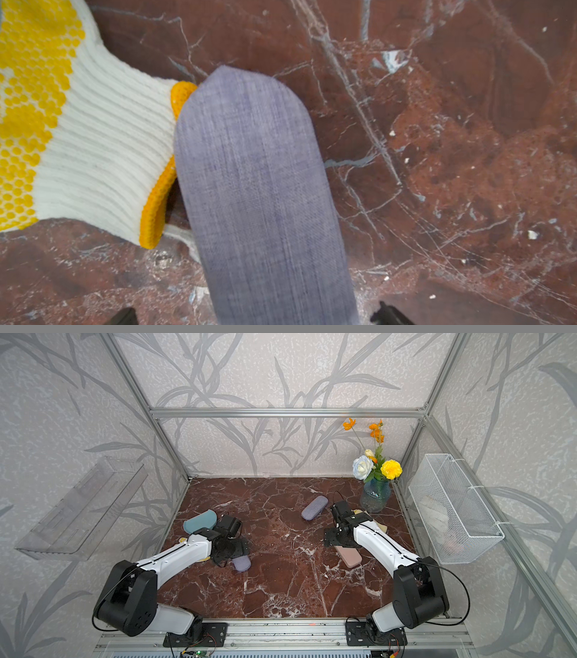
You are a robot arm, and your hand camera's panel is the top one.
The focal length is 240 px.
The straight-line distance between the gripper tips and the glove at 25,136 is 0.123 m.
